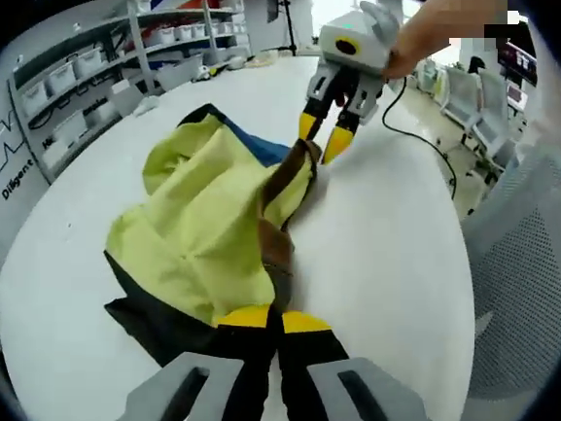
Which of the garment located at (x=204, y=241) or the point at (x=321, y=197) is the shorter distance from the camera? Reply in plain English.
The closer one is the garment located at (x=204, y=241).
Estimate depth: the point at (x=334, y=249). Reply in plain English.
173 millimeters, roughly.
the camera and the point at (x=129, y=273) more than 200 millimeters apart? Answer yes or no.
no
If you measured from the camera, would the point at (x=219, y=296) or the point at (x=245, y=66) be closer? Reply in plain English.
Looks like the point at (x=219, y=296).
